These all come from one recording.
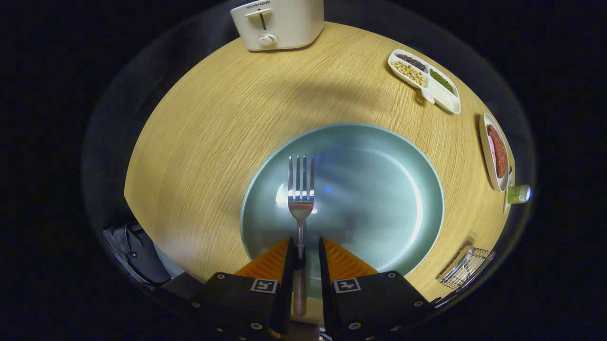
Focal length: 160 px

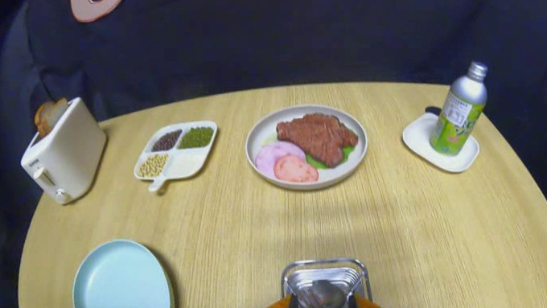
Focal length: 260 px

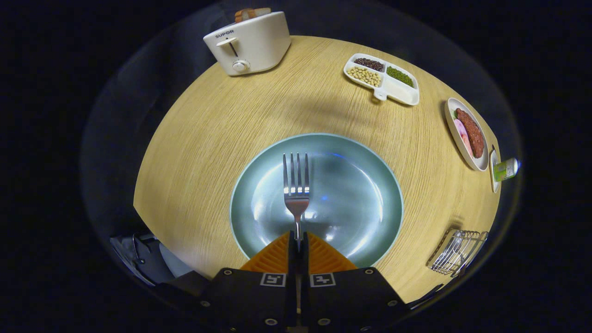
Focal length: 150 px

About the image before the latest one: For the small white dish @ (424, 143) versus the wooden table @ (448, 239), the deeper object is the small white dish.
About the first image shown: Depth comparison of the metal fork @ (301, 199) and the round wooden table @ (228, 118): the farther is the round wooden table.
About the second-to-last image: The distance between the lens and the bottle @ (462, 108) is 12.6 inches.
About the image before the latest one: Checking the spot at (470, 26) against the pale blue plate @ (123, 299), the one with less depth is the pale blue plate @ (123, 299).
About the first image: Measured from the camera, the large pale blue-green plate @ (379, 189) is 6.2 inches away.
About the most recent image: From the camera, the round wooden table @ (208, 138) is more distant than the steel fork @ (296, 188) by 2.3 inches.
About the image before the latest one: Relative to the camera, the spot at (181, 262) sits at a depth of 13.2 inches.
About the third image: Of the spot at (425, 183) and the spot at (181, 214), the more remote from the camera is the spot at (181, 214).
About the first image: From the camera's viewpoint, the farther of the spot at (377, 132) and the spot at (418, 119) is the spot at (418, 119).
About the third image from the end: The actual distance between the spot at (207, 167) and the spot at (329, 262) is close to 7.5 inches.
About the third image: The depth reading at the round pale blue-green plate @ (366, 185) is 7.4 inches.
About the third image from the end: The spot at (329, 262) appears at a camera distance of 3.8 inches.
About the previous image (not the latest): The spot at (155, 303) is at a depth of 11.0 inches.
